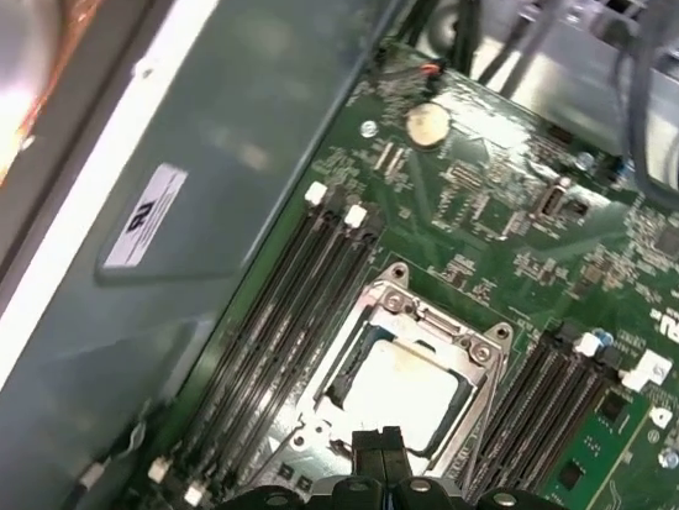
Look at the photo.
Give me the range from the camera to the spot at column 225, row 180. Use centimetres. 16.3 cm
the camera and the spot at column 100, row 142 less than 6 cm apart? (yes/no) no
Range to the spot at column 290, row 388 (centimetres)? 23.5 cm
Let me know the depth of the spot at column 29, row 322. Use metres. 0.090 m
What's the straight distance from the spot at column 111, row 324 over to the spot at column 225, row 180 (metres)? 0.057 m
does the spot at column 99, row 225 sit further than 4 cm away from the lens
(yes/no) yes
